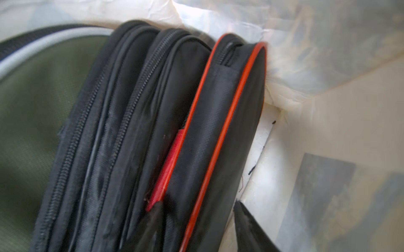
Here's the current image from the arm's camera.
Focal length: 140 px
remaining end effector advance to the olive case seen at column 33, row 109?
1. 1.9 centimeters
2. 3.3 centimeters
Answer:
1
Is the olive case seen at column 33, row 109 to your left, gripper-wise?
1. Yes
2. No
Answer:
1
